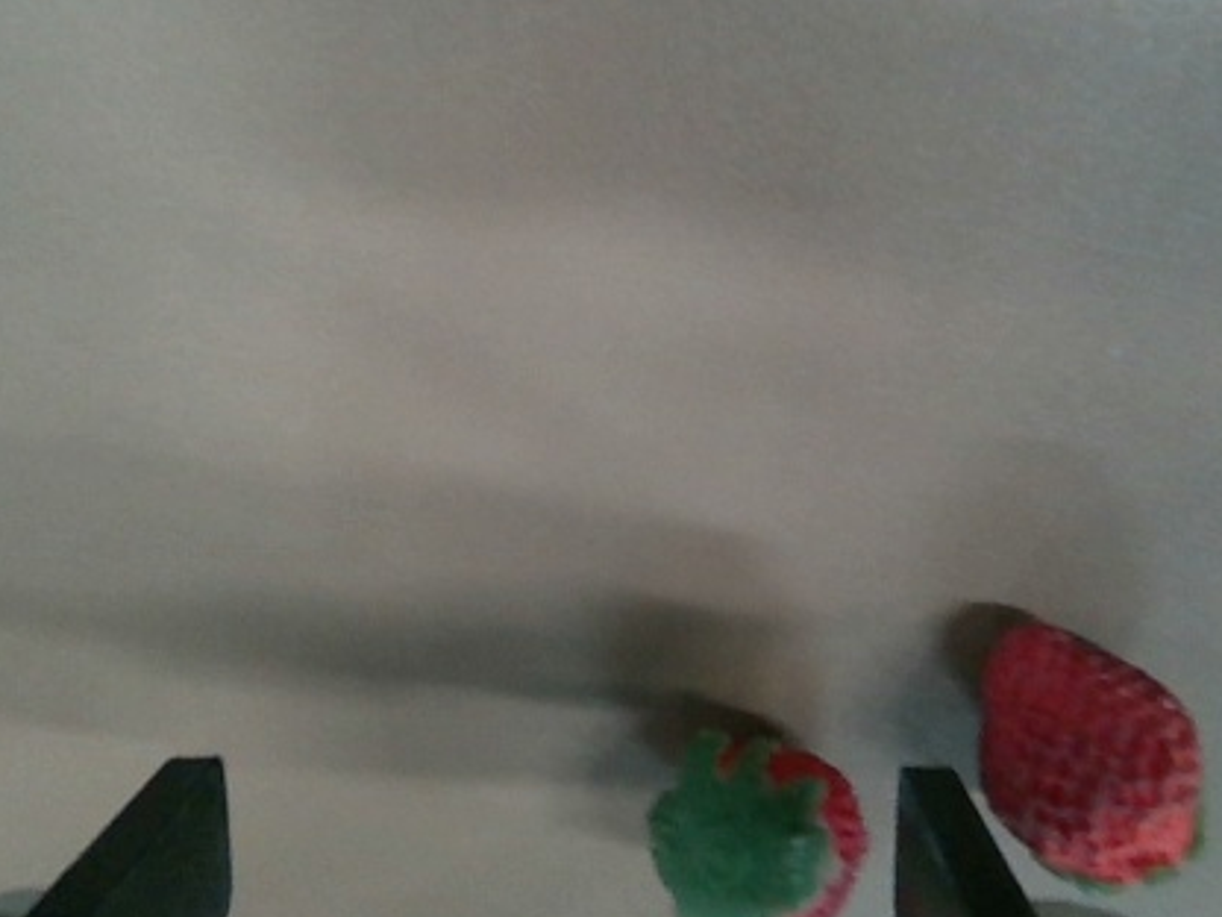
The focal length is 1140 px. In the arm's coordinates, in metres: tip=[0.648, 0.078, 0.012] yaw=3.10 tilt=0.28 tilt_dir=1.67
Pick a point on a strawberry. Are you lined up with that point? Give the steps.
Strawberry: at (1088, 742)
Spot straight below the gripper: (573, 733)
Error right in the picture ≈ 0.071 m
Error up in the picture ≈ 0.013 m
Picture right, in the arm's axes = (cos(yaw), sin(yaw)) = (cos(3.10), sin(3.10)) = (-0.999, 0.042)
Picture up, in the arm's axes = (-sin(yaw), cos(yaw)) = (-0.042, -0.999)
Move = error right · picture right + error up · picture up = 0.071 · (-0.999, 0.042) + 0.013 · (-0.042, -0.999) = (-0.071, -0.010) m
New position = tip + move = (0.648, 0.078) + (-0.071, -0.010) = (0.577, 0.068) m
Length of the move = √((-0.071)² + (-0.010)²) = 0.072 m
Lined up (within 0.02 m)? 0.072 ≥ 0.02, so no
